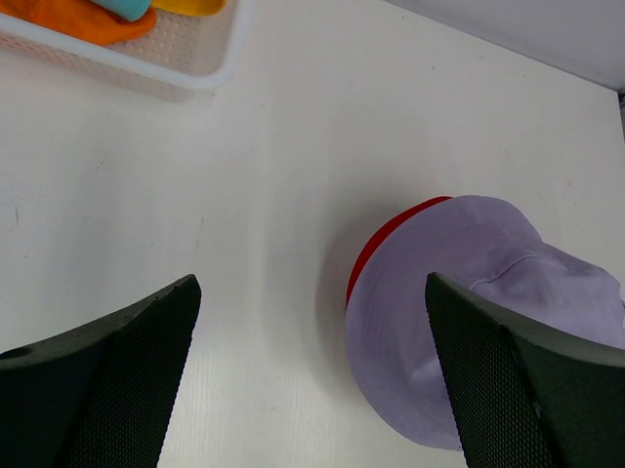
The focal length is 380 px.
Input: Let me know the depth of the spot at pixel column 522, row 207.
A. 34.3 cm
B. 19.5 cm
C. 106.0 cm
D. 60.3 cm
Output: D
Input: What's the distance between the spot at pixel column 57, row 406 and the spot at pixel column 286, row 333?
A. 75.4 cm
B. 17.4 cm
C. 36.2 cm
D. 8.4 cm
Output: C
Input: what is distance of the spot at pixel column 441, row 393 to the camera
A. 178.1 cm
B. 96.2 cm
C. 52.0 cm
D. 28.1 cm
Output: D
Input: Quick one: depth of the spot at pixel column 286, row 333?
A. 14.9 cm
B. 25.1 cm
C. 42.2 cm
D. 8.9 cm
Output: C
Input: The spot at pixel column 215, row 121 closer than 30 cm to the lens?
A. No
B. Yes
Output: A
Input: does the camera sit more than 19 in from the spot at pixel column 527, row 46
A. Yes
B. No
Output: A
